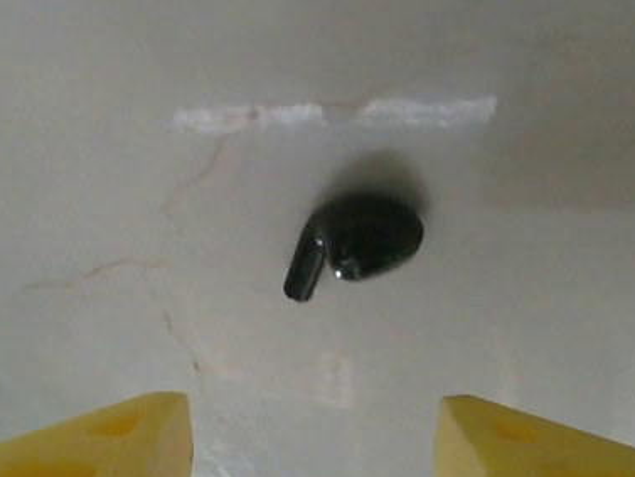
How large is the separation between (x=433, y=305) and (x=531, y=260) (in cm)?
2.2

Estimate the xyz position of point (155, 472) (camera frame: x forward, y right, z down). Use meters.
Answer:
(0.077, -0.018, 0.026)

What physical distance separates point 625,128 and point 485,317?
46 millimetres

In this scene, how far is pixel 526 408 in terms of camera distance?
0.141 meters

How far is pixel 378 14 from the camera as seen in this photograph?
0.089 meters

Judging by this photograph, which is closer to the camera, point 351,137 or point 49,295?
point 351,137

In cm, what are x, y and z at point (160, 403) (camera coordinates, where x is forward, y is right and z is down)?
(8.6, -2.0, 2.1)

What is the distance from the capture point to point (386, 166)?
4.20 inches

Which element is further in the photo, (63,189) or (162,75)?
(63,189)

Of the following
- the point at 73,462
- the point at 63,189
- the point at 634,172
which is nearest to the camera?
the point at 73,462

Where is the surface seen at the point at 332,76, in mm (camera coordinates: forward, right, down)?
(98, 2, -24)

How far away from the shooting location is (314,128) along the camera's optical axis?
0.105m

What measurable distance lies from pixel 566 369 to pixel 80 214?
102 mm

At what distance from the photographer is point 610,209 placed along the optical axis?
101 mm

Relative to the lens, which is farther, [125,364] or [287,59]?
[125,364]

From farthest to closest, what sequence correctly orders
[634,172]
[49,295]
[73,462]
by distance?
[49,295]
[634,172]
[73,462]

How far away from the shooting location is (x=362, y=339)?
0.459ft

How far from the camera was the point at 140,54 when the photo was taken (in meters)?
0.104

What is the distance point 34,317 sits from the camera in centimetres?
17.1

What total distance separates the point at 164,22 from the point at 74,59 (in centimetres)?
2.0

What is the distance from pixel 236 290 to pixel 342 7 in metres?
0.069

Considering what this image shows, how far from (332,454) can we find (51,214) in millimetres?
93

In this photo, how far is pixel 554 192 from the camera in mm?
102
